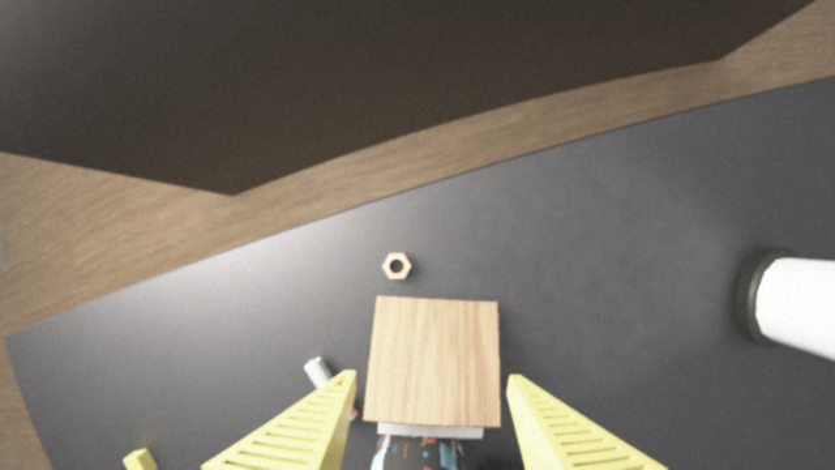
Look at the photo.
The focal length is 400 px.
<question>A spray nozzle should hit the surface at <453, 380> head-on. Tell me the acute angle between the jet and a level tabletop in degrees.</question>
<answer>54</answer>
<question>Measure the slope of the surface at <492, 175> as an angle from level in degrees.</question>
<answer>0</answer>
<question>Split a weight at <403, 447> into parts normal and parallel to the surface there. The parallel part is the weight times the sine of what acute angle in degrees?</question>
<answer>90</answer>
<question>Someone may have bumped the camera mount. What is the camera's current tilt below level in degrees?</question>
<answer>88</answer>
